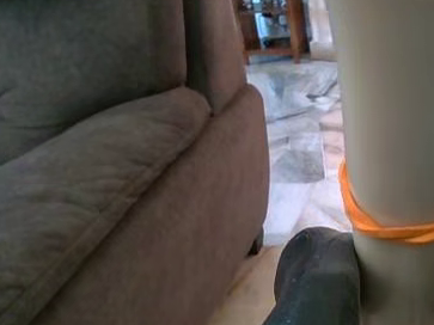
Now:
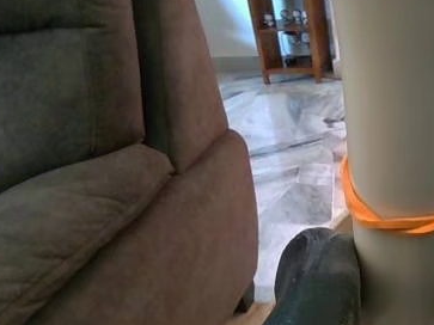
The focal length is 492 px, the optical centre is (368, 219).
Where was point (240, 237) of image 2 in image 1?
[259, 178]
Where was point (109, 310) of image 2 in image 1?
[176, 216]
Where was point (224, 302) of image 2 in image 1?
[247, 234]
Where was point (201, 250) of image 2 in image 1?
[233, 182]
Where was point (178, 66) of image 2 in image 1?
[213, 22]
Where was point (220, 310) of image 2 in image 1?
[245, 240]
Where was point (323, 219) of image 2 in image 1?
[317, 177]
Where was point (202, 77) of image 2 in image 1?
[230, 34]
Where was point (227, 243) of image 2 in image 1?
[250, 181]
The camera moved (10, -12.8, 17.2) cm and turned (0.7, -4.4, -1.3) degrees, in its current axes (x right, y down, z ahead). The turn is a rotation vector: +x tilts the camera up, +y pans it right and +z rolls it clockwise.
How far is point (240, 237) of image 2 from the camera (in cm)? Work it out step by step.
Match in image 1: (259, 178)
Lens distortion: small
With the camera's turn undone = (259, 178) rotated by (-0.7, 4.4, 1.3) degrees = (299, 183)
Shift in x = 299 - 240 = 59 px
Pixels from centre = 299 - 368 = -69 px
Depth = (focal length × move right - pixels from centre × move ahead) / shift = (492 × 10 - (-69) × 17.2) / 59 = (4920 - (-1186.8)) / 59 = 6106.8 / 59 = 103.5 cm
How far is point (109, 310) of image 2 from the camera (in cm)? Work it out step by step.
Match in image 1: (176, 216)
Lens distortion: small
With the camera's turn undone = (176, 216) rotated by (-0.7, 4.4, 1.3) degrees = (218, 218)
Shift in x = 218 - 109 = 109 px
Pixels from centre = 218 - 368 = -150 px
Depth = (focal length × move right - pixels from centre × move ahead) / shift = (492 × 10 - (-150) × 17.2) / 109 = (4920 - (-2580)) / 109 = 7500 / 109 = 68.8 cm
